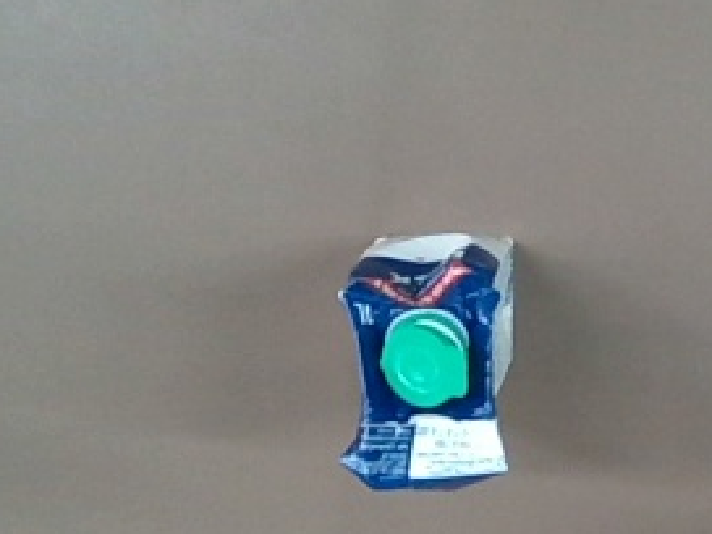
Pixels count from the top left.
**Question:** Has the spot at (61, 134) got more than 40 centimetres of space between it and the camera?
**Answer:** Yes.

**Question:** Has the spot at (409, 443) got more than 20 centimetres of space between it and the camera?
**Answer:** Yes.

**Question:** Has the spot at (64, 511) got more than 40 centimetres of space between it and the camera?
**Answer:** Yes.

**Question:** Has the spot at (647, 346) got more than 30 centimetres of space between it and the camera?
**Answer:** Yes.

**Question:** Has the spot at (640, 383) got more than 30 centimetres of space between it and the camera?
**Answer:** Yes.

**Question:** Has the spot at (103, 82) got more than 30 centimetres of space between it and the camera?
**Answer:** Yes.

